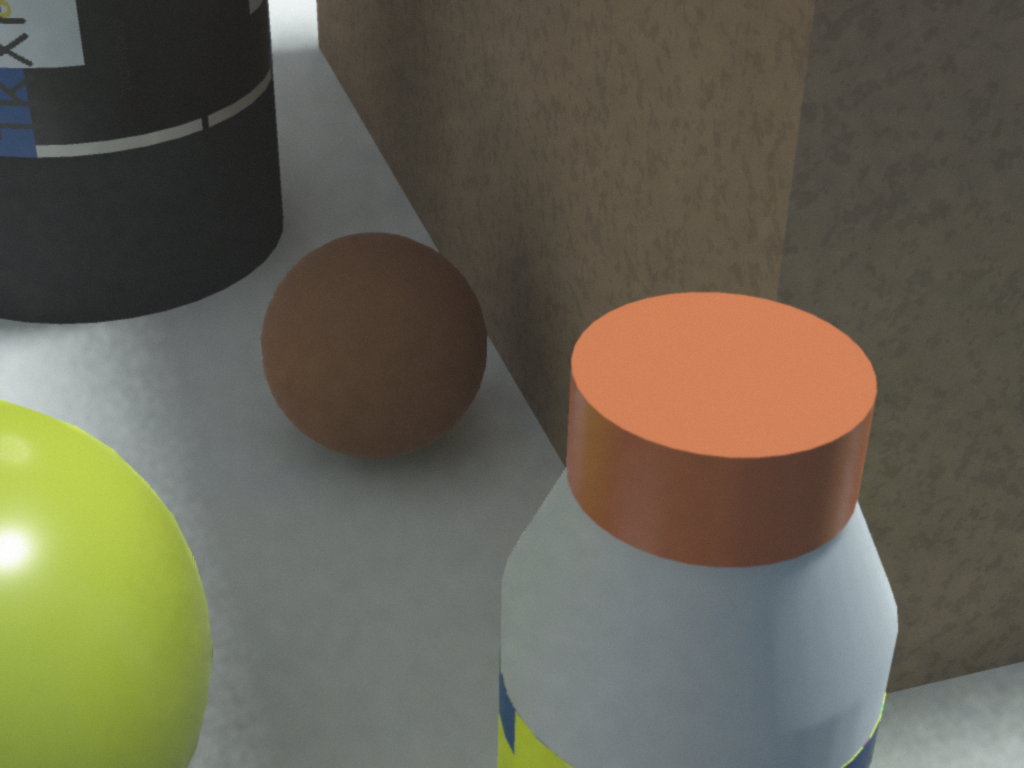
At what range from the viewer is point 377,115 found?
1.356ft

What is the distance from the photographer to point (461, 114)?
0.332 meters

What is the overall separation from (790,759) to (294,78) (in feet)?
1.121

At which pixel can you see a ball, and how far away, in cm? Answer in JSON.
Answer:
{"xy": [374, 345], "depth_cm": 27.4}

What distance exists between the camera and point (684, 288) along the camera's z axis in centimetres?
22.8

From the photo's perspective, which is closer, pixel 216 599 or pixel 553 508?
pixel 553 508

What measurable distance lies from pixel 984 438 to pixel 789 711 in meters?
0.087

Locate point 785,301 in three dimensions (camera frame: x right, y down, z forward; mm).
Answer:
(35, -11, 200)

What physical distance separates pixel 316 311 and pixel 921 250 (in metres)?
0.115

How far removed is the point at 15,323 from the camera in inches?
13.40

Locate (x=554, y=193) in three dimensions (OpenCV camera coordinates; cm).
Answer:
(0.8, -3.4, 28.0)

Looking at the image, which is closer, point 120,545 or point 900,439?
point 120,545

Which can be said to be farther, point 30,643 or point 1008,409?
point 1008,409

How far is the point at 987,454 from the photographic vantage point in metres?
0.227

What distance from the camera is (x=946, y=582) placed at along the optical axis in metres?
0.240

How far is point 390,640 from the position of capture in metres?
0.259

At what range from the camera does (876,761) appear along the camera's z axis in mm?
238
